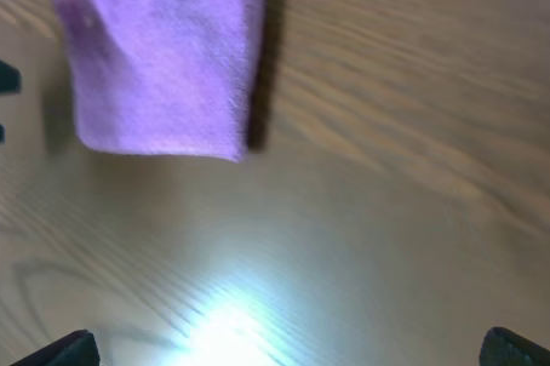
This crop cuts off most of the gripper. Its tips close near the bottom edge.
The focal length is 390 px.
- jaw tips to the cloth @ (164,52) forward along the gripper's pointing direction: 9 inches
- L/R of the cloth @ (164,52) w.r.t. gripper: left
